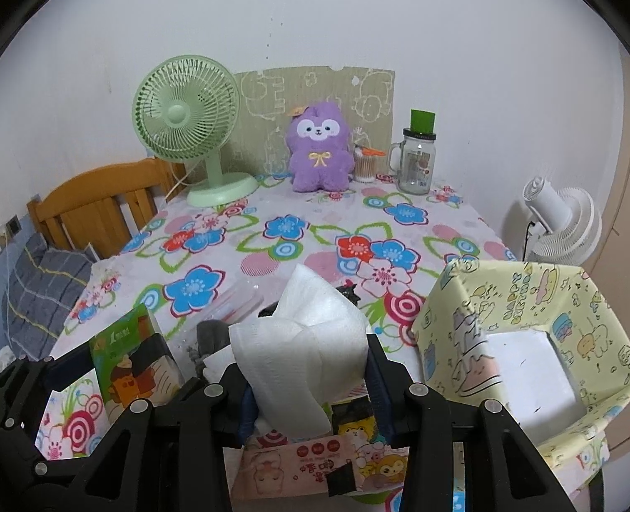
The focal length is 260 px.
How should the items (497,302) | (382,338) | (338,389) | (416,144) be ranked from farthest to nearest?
(416,144), (382,338), (497,302), (338,389)

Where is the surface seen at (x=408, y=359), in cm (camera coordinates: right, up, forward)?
(8.8, -9.5, 21.4)

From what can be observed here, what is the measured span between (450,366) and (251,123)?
649 millimetres

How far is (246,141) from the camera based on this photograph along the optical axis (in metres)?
0.604

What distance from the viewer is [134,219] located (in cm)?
69.4

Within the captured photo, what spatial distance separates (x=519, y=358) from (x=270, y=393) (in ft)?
0.826

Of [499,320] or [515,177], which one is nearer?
[499,320]

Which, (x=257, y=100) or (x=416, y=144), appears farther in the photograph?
(x=257, y=100)

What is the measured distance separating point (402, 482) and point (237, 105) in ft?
1.754

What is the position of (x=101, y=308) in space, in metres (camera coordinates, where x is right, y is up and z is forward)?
(-0.309, -0.069, 0.269)

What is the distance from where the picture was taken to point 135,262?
0.356 m

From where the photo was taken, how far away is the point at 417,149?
1.545ft

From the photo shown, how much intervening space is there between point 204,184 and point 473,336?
61.2cm

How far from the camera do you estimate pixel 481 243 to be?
372 millimetres

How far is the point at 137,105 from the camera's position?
33.6 centimetres

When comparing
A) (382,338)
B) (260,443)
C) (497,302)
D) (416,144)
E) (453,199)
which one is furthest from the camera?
(453,199)

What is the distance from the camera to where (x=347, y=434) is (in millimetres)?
142

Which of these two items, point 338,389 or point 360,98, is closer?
point 338,389

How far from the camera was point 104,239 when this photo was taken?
28.55 inches

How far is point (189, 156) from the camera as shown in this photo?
428 mm

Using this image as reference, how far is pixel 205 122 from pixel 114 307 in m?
0.332

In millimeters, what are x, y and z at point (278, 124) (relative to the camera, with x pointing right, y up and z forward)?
(-90, 332, 580)

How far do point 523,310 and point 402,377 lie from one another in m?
0.210
